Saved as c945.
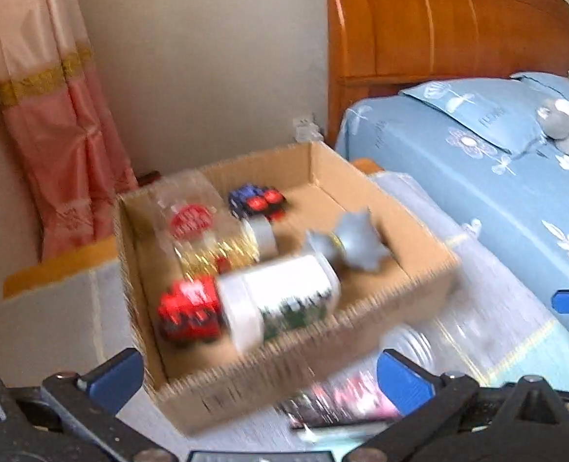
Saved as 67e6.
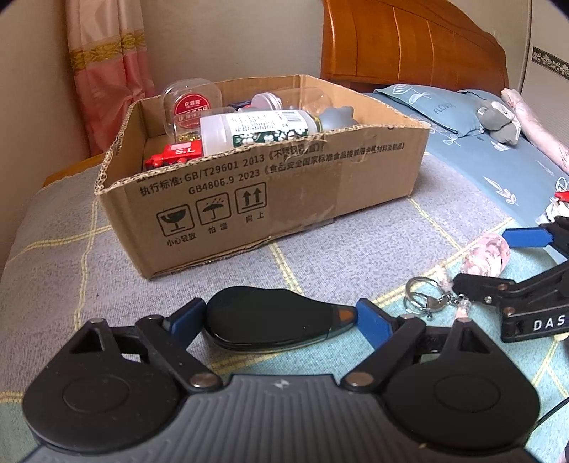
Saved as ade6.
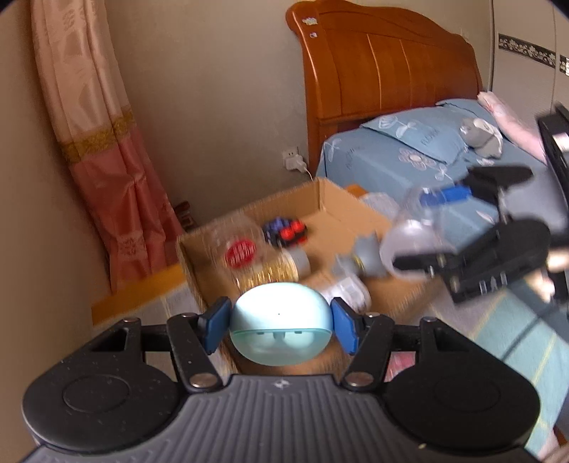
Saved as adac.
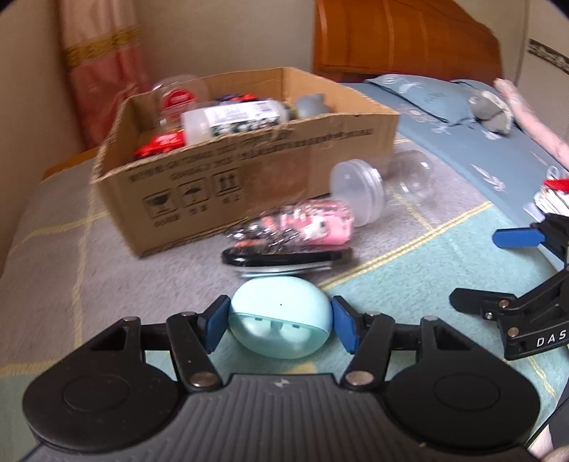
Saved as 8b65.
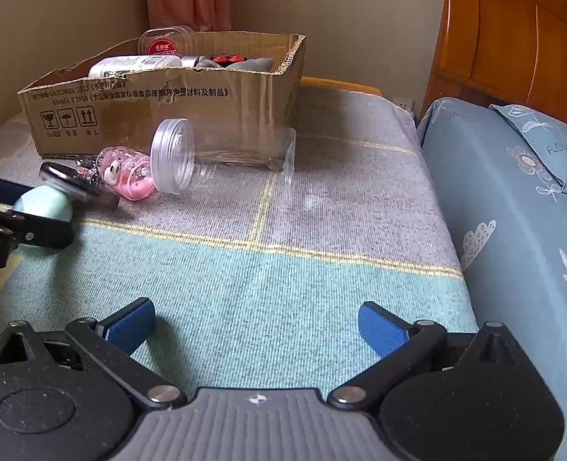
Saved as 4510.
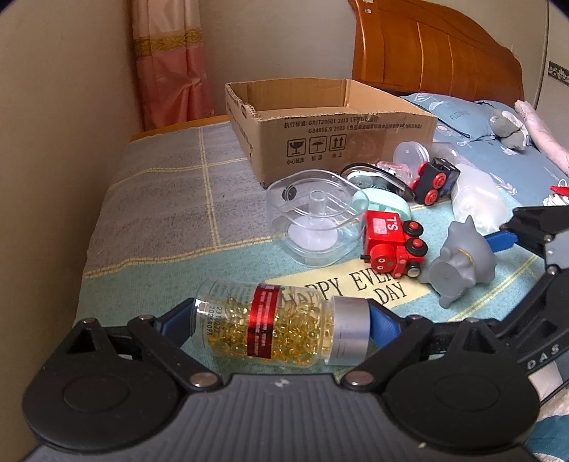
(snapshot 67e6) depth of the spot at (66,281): 16.1 cm
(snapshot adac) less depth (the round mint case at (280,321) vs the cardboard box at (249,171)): the round mint case
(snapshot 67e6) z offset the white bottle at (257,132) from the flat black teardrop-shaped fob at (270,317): 3.3 cm
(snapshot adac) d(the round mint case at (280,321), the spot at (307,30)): 122.6 cm
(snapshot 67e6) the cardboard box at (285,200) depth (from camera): 17.3 cm
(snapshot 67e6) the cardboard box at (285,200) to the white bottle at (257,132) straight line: 5.0 cm
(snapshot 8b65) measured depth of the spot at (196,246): 18.2 cm
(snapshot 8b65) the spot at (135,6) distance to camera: 64.9 cm
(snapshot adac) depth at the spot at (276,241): 18.8 cm
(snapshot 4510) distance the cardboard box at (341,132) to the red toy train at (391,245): 13.9 cm
